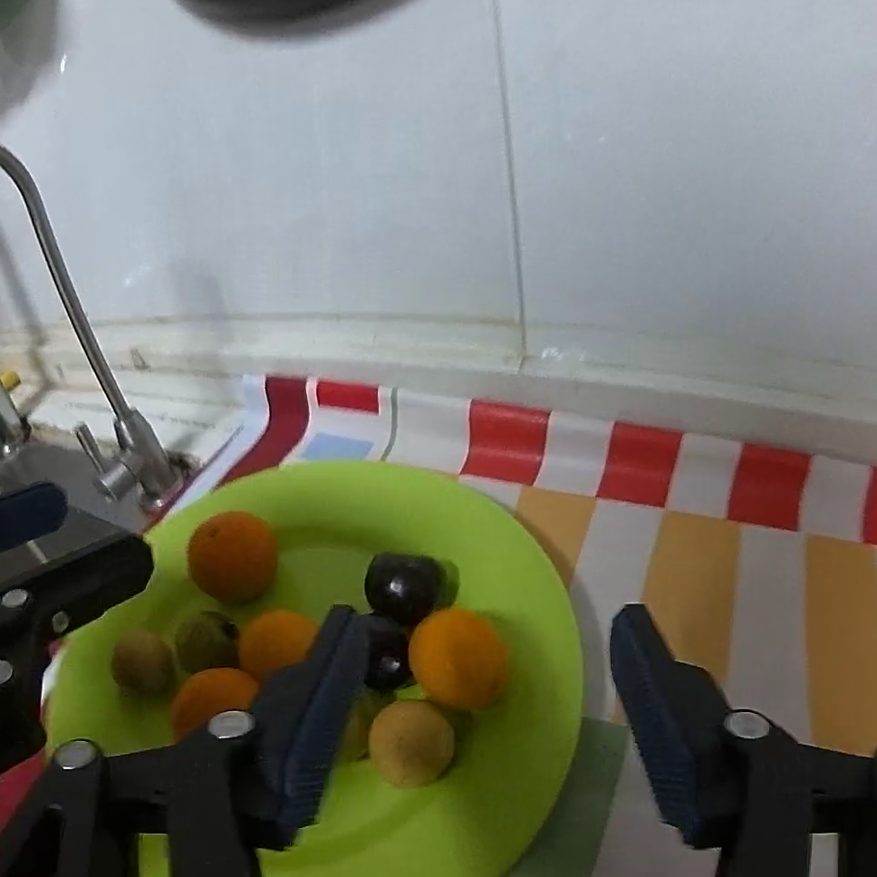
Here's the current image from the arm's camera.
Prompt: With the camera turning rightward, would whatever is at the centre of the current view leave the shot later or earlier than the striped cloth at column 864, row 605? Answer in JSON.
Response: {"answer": "earlier"}

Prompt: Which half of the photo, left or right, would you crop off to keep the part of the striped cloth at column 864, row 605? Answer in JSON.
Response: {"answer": "left"}

